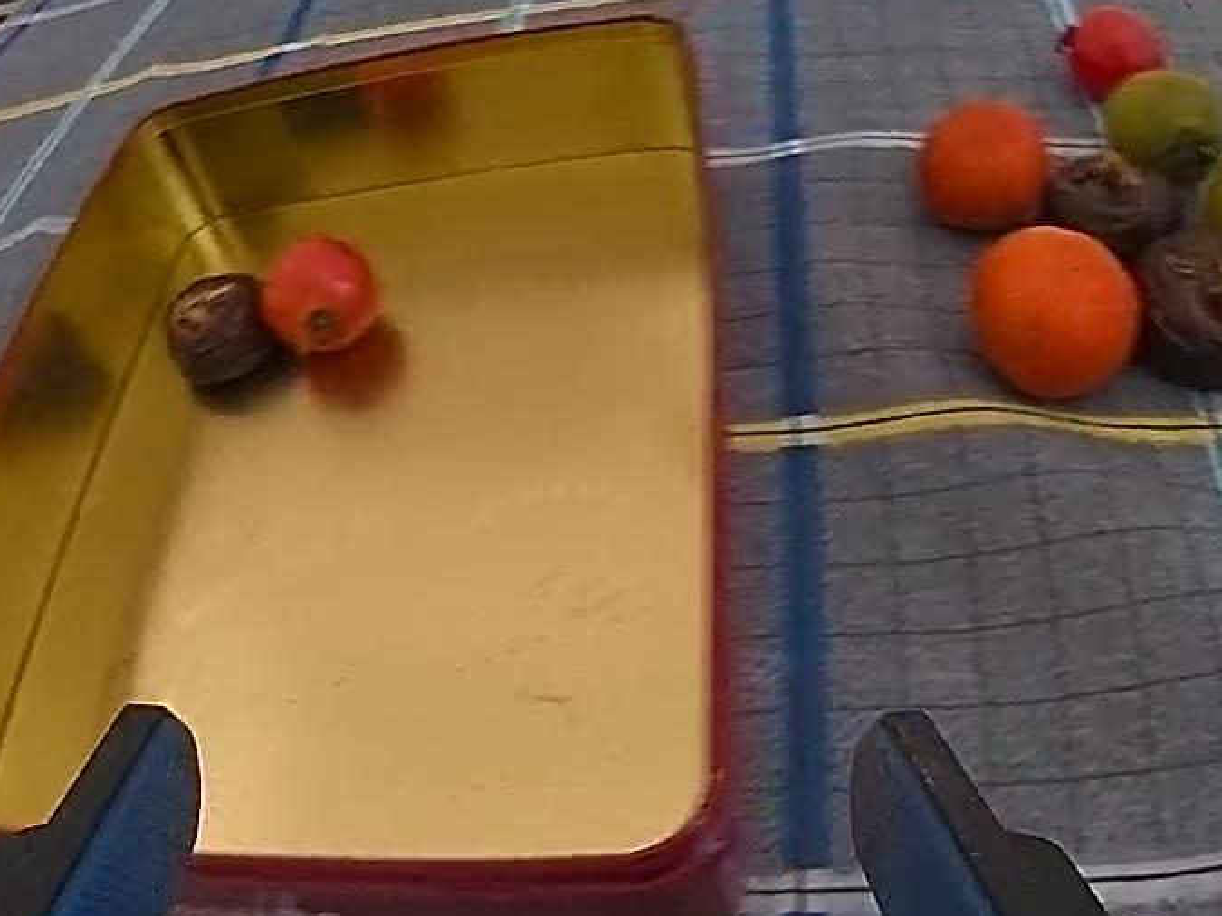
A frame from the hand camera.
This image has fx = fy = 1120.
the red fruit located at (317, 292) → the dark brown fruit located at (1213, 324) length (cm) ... 22.8
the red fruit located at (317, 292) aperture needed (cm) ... 3.2
